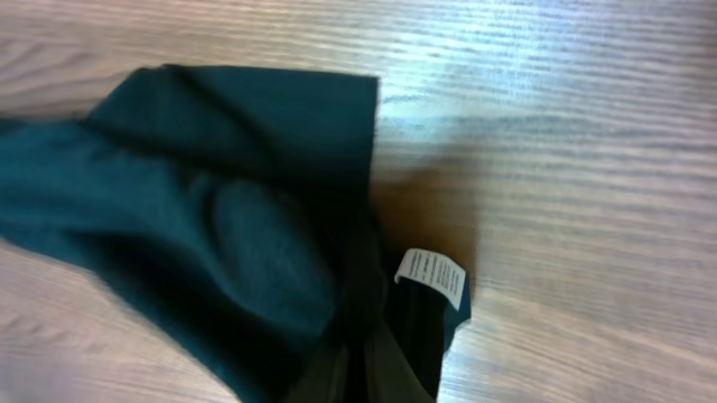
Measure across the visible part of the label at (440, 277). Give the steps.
Actual size ≈ 4.0 cm
Opposite edges: (402, 260), (463, 288)
Size in pixels = √((463 − 402)² + (288 − 260)²) = 67 px
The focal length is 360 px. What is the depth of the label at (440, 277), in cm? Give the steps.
Distance = focal length × actual size / size in pixels = 360 × 4.0 / 67 = 21.5 cm
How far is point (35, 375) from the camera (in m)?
0.410
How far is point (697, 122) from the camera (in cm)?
19.2
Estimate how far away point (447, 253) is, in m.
0.247
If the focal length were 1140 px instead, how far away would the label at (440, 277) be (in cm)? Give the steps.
Distance = focal length × actual size / size in pixels = 1140 × 4.0 / 67 = 68.1 cm
